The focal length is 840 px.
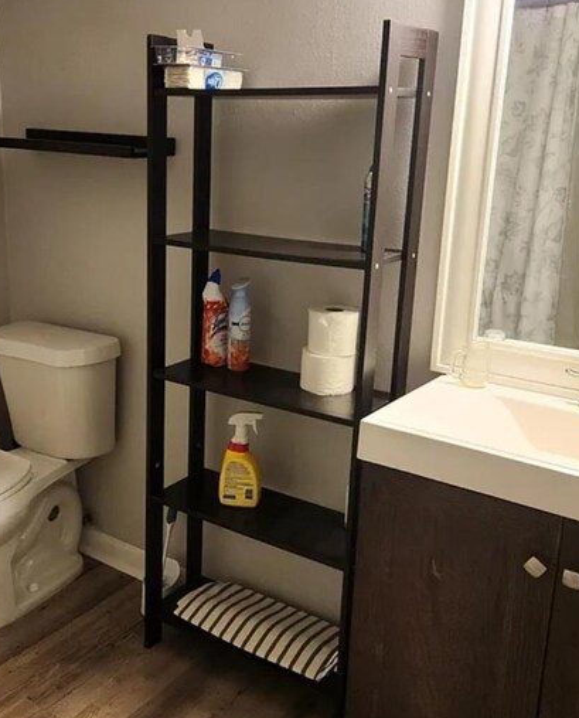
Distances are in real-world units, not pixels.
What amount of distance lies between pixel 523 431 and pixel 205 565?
3.69 feet

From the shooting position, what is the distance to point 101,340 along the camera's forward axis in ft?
8.02

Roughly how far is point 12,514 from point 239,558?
2.16 ft

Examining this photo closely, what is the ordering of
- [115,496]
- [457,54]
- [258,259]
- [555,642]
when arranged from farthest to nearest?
[115,496], [258,259], [457,54], [555,642]

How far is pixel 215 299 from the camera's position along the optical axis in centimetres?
210

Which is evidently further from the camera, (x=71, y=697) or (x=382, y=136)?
(x=71, y=697)

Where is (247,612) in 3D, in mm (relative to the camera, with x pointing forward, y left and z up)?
(2206, 114, -675)

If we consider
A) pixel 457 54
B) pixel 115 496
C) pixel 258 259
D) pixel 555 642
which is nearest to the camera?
pixel 555 642

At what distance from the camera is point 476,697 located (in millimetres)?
1584

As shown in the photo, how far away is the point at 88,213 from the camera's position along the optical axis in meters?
2.48

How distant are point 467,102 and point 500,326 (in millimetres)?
482

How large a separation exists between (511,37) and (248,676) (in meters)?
1.66

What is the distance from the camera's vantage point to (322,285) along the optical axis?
210 centimetres

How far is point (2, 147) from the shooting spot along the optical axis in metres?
2.52

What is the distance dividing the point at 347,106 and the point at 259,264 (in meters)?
0.45

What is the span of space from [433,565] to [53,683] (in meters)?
1.14

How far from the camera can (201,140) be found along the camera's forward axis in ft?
7.00

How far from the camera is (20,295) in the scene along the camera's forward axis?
8.93ft

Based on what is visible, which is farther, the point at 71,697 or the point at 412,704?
the point at 71,697

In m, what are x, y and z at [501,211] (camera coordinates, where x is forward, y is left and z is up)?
(1.85, -0.45, 0.32)

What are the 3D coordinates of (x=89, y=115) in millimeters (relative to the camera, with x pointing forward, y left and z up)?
(2407, 577, 702)

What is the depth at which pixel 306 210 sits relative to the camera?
6.81 feet

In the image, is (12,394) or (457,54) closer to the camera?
(457,54)
